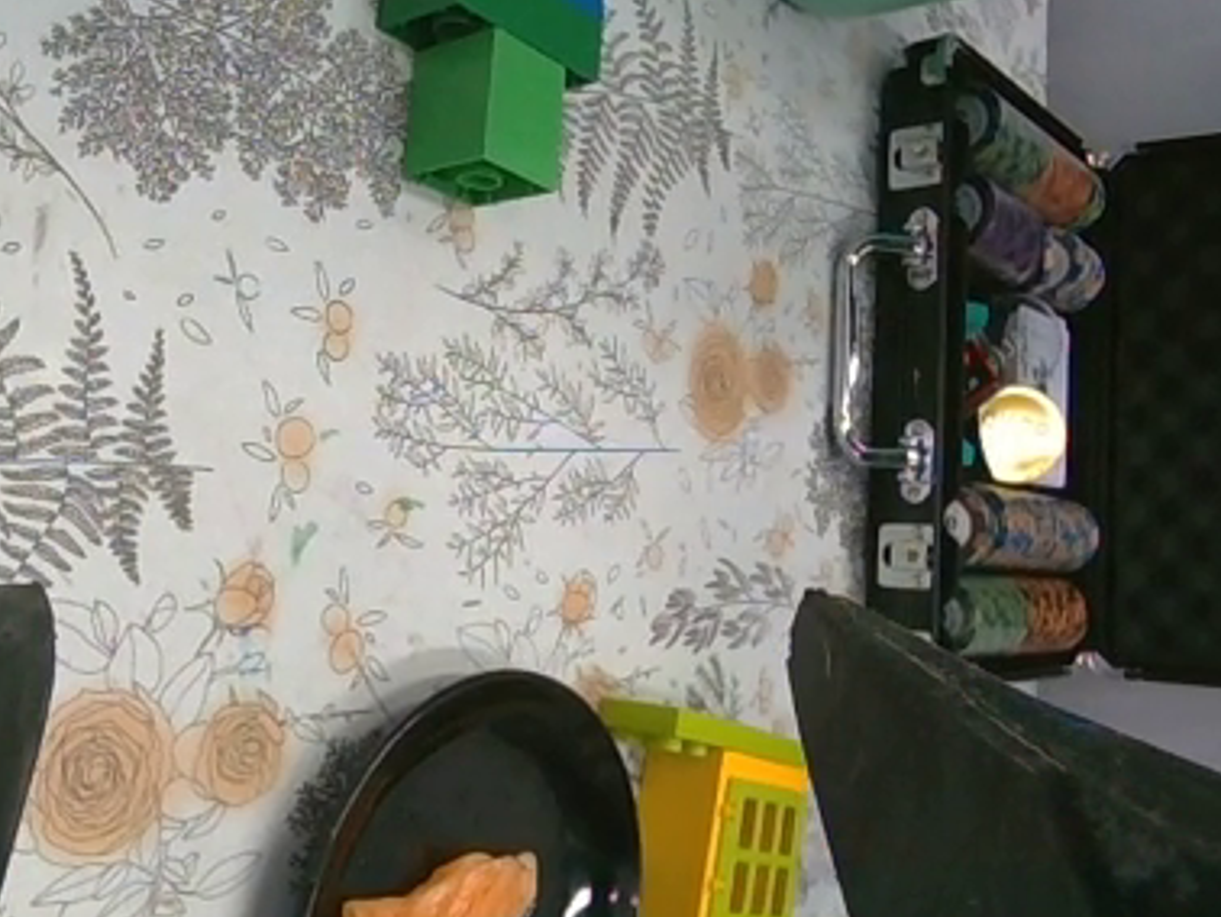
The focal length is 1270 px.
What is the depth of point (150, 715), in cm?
30.2
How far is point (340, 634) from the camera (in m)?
0.347
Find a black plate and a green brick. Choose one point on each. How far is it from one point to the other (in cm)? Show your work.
Black plate: at (505, 763), depth: about 38.6 cm
Green brick: at (482, 92), depth: about 34.7 cm
Offset across the image: about 19.3 cm
Depth offset = 38.6 - 34.7 = 3.9 cm
Straight-line distance = sqrt(offset across the image^2 + depth offset^2) = sqrt(19.3^2 + 3.9^2) = 19.7 cm
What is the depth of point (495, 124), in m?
0.347
